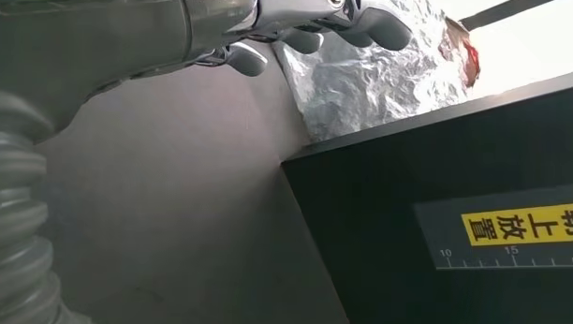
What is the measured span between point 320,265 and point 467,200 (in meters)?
0.132

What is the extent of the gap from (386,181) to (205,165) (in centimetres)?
11.7

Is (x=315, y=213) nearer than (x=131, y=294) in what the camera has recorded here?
No

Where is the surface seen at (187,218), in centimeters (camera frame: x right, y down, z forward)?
(-5.7, 3.3, 24.0)

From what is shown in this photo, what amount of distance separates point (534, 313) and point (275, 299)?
6.32 inches

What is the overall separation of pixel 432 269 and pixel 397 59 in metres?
0.207

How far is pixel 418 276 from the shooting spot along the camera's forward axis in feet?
0.895

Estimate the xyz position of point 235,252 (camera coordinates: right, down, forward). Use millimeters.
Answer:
(-32, 57, 261)

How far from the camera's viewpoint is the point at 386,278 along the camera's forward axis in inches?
11.44

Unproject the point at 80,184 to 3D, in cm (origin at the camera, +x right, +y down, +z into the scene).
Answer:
(-9.8, 1.0, 19.9)

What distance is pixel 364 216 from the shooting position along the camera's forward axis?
281mm

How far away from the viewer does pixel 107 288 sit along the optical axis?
19.9 cm

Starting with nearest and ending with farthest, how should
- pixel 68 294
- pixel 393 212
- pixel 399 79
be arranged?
pixel 68 294, pixel 393 212, pixel 399 79

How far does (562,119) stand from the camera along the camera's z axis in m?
0.188

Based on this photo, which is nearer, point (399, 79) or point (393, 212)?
point (393, 212)

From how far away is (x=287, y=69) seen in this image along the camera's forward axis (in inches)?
13.49

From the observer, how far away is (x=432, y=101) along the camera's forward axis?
40.1cm

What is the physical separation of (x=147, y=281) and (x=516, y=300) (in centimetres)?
21.2

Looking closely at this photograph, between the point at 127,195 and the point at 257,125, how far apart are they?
0.377 feet

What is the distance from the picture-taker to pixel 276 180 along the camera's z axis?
30.4cm

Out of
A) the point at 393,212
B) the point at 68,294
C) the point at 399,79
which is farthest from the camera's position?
the point at 399,79

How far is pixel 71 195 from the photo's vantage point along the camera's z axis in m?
0.195

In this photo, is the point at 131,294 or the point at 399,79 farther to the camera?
the point at 399,79
